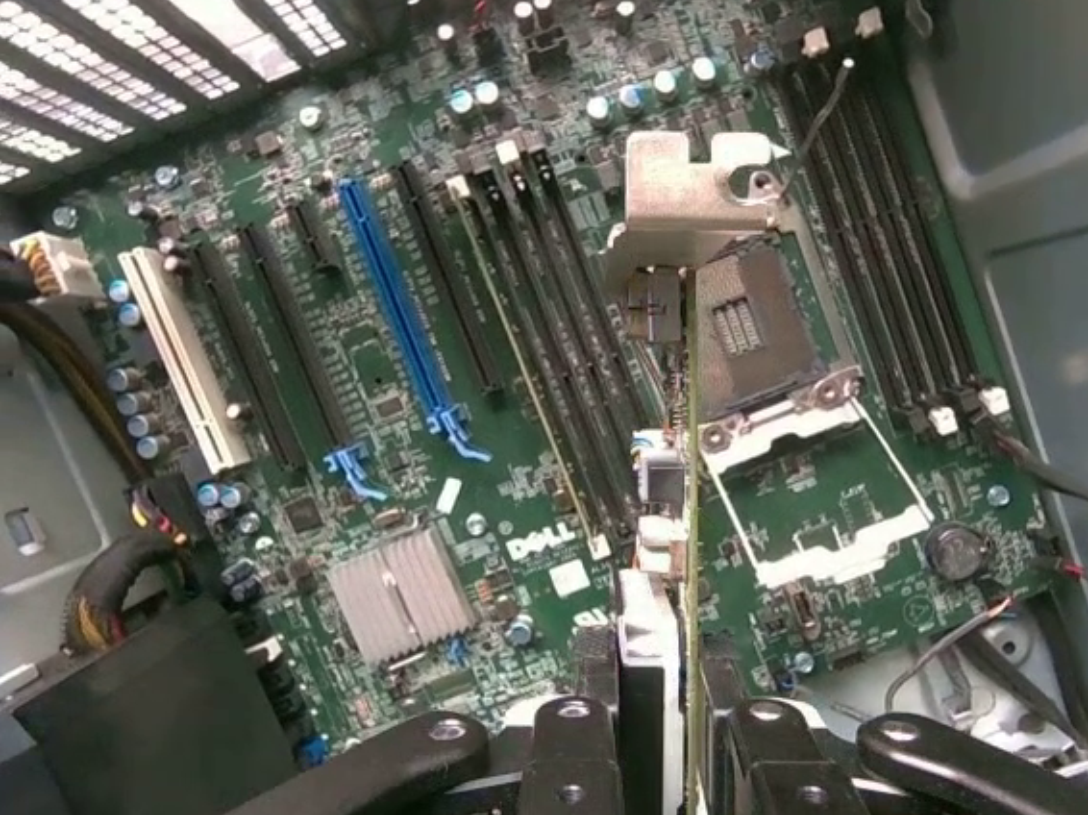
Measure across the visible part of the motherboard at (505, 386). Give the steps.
Actual span ≈ 30.5 cm
Endpoints: (201, 509), (945, 210)
Apparent span = √((945 − 201)² + (509 − 210)²) = 802 px
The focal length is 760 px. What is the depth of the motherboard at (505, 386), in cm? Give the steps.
Depth = focal length × actual span / apparent span = 760 × 30.5 / 802 = 28.9 cm
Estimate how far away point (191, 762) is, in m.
0.228
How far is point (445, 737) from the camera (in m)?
0.097
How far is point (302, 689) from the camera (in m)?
0.300
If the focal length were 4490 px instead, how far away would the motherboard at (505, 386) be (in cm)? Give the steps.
Depth = focal length × actual span / apparent span = 4490 × 30.5 / 802 = 170.8 cm
